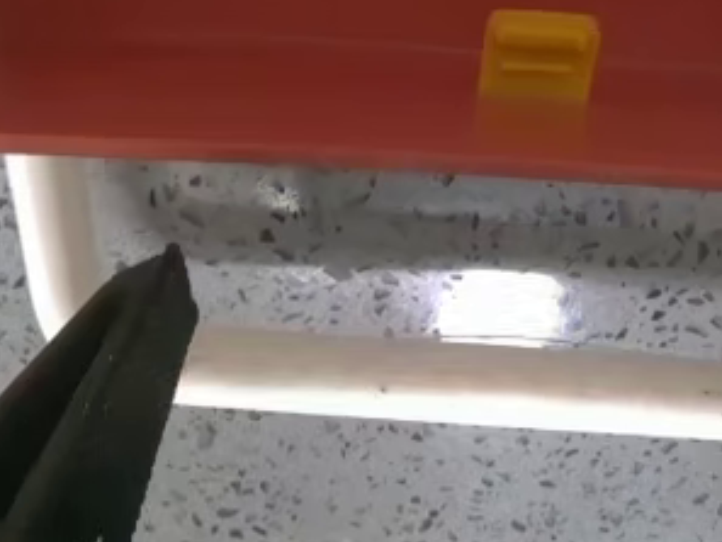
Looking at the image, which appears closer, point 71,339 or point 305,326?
point 71,339

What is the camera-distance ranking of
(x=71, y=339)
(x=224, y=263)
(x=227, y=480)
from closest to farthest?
(x=71, y=339) < (x=224, y=263) < (x=227, y=480)

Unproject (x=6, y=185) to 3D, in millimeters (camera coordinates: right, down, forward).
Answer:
(-71, -17, 166)

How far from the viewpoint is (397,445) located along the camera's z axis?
184 millimetres

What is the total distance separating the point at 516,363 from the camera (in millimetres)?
154

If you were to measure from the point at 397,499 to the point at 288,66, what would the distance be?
10.8cm

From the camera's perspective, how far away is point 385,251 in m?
0.17

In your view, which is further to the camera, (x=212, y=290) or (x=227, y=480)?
(x=227, y=480)

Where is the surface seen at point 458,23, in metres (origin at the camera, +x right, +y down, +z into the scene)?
(0.018, -0.044, 0.141)

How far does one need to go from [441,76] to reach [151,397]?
68mm

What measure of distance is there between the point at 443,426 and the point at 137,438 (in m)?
0.10

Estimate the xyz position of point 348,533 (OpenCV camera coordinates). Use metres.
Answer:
(-0.003, 0.066, 0.195)

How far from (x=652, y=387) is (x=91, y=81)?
11.4 centimetres

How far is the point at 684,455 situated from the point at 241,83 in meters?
0.13

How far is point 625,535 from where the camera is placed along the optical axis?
189 mm

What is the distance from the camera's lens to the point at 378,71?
0.13 metres

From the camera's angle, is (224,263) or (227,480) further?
(227,480)

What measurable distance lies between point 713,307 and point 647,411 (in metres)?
0.03

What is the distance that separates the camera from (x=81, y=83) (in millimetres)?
119

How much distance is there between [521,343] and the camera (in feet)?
0.56

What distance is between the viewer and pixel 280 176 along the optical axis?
6.31 inches

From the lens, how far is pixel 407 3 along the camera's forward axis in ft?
0.46

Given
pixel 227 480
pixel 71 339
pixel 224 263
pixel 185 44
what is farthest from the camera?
pixel 227 480
